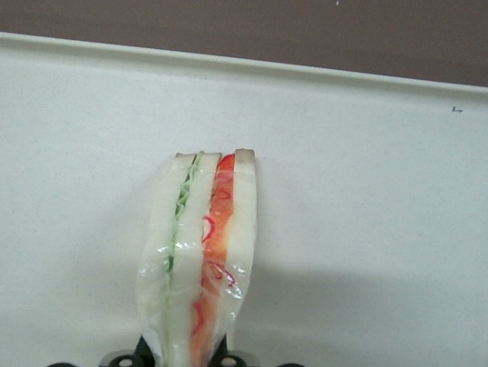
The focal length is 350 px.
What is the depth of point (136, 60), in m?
0.206
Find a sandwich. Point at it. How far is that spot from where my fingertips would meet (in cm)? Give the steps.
Where the fingertips would meet: at (188, 335), depth ≈ 16.3 cm
Sandwich: at (200, 272), depth ≈ 14.0 cm
Ahead = object depth - fingertip depth = 14.0 - 16.3 = -2.3 cm
Right of the fingertips ≈ 0.6 cm
Down from the fingertips ≈ -3.2 cm
Total distance = √(ahead² + right² + down²) = √((-2.3)² + 0.6² + (-3.2)²) = 4.0 cm
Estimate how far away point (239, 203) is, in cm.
16.6
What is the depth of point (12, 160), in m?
0.206
